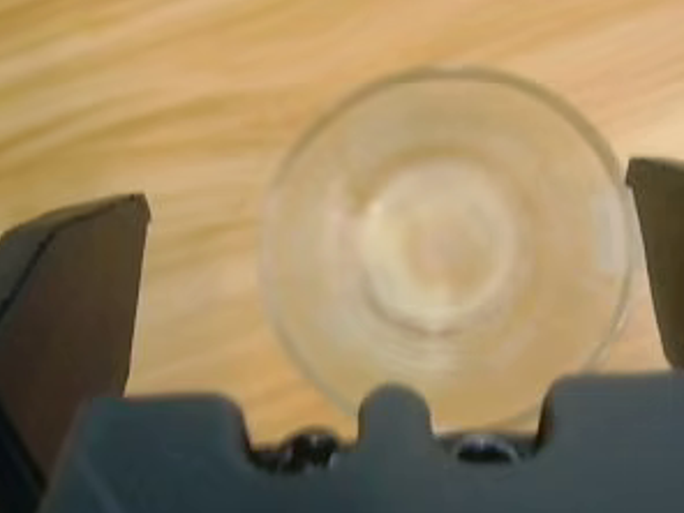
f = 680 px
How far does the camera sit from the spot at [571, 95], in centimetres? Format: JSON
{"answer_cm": 20.1}
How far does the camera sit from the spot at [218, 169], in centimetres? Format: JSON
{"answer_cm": 21.8}
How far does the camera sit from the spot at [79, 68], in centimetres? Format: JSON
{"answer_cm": 22.3}
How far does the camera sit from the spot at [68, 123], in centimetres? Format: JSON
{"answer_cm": 22.4}
